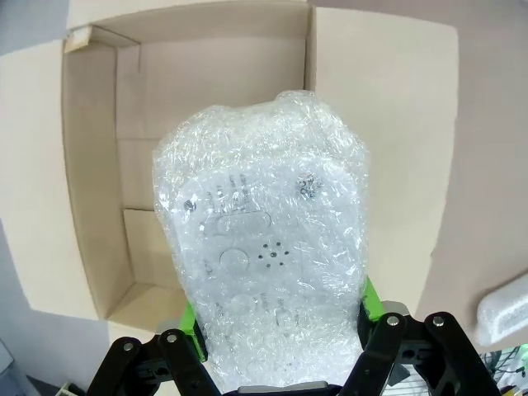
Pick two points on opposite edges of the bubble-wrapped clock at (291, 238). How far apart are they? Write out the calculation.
Physical span ~ 7.3 cm
Opposite edges: (171, 247), (365, 234)
Span in the image = sqrt((365 - 171)**2 + (247 - 234)**2) = 194 px
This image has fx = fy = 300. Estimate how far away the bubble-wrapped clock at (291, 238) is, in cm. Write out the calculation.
Distance from the camera = focal length * physical span / span in the image = 300 * 7.3 / 194 = 11.3 cm
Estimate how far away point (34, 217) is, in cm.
27.7
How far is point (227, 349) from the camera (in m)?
0.12
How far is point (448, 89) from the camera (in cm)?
20.4
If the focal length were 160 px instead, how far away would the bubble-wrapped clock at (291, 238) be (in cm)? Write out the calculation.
Distance from the camera = focal length * physical span / span in the image = 160 * 7.3 / 194 = 6.0 cm
